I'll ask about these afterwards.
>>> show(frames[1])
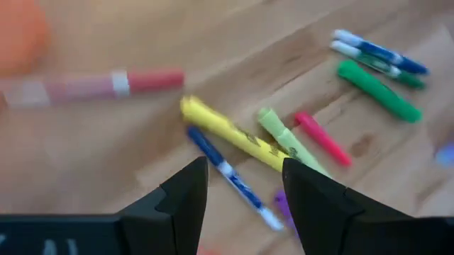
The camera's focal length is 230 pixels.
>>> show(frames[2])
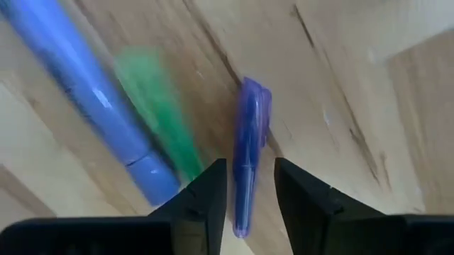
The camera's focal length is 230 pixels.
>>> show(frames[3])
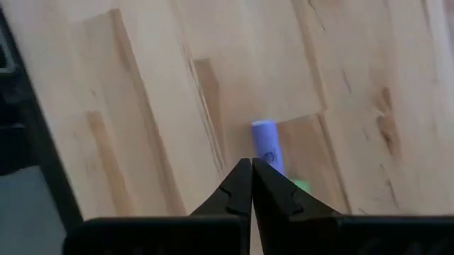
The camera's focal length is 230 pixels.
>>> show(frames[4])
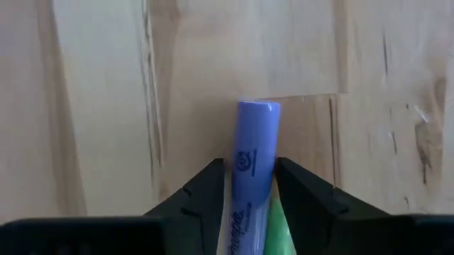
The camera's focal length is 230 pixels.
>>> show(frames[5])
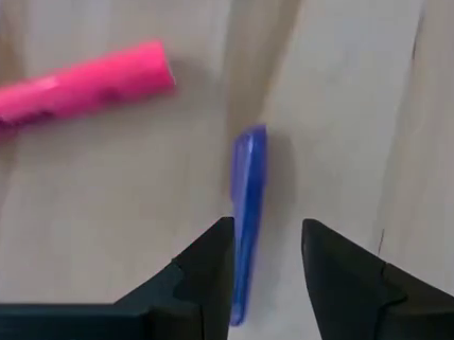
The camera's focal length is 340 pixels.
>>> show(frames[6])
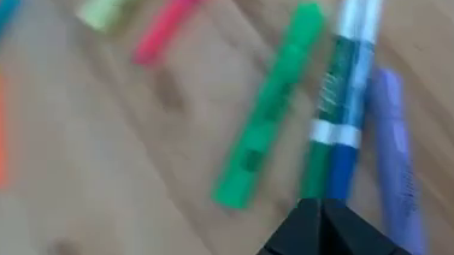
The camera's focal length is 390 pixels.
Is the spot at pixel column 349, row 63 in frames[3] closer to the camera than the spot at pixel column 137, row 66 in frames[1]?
Yes

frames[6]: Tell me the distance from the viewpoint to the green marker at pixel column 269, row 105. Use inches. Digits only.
8.0

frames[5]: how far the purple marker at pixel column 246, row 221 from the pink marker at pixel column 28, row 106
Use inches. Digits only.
3.7

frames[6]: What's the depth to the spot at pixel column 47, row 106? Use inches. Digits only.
10.7

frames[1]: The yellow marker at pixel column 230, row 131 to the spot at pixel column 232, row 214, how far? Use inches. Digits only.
3.3

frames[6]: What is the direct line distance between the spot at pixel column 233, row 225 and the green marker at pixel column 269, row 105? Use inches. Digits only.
2.7

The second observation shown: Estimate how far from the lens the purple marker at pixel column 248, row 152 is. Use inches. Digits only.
4.1

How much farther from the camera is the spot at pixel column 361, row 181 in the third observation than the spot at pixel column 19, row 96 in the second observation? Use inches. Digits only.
2.8

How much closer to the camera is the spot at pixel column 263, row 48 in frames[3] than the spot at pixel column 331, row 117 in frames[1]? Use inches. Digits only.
3.4

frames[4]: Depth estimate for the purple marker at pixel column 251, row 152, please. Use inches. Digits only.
3.6

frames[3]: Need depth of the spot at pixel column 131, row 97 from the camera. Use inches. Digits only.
7.2

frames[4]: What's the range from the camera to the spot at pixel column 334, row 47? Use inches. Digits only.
4.0

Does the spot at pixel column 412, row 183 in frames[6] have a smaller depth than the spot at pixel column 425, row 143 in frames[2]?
No

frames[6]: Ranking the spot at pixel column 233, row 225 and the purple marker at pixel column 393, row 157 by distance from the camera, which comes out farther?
spot at pixel column 233, row 225

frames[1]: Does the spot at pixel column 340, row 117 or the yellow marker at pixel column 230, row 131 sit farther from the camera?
spot at pixel column 340, row 117

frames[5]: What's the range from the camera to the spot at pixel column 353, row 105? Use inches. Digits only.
5.8

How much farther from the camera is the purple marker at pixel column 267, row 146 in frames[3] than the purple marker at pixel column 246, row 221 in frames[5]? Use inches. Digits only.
0.9

